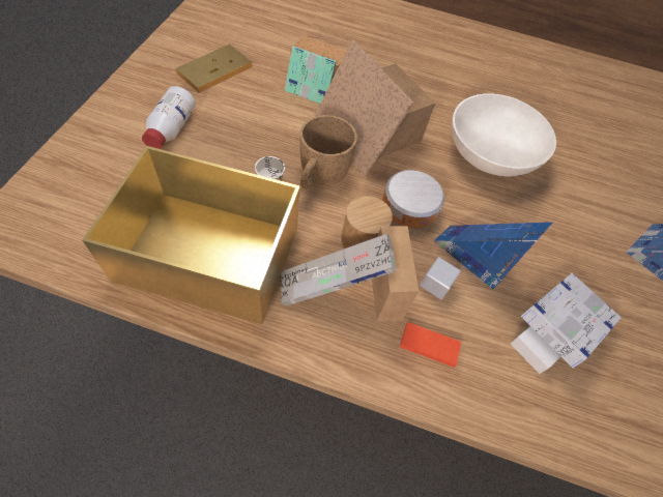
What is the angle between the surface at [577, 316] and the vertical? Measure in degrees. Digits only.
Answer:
74
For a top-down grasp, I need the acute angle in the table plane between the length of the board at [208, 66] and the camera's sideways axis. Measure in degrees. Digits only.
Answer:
44
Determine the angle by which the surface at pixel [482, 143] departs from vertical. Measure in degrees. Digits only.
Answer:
90
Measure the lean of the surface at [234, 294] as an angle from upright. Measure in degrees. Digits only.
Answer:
0
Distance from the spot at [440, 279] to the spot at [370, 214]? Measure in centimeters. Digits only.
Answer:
12.0
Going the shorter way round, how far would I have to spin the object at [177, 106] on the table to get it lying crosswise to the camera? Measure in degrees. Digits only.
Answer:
75
